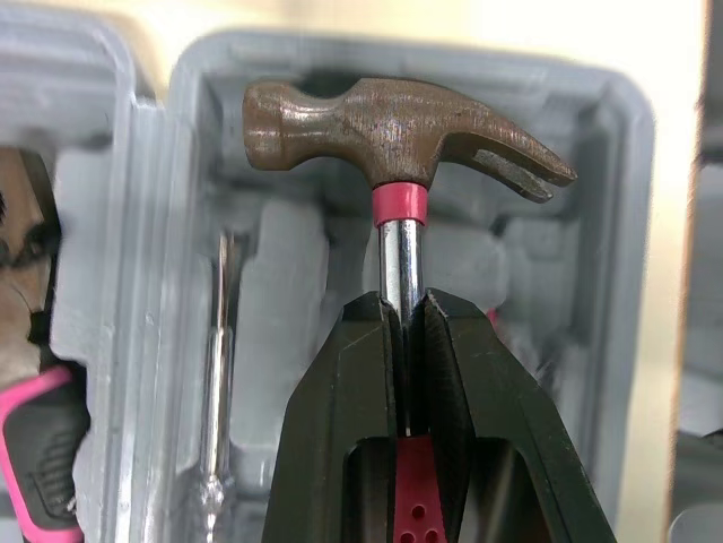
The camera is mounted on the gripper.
The camera's distance to the hammer at pixel (395,119) comes out to 9.8 cm.
The camera's distance to the surface at (22,285) comes out to 10.9 cm.
The camera's distance to the surface at (375,406) comes out to 6.2 cm.
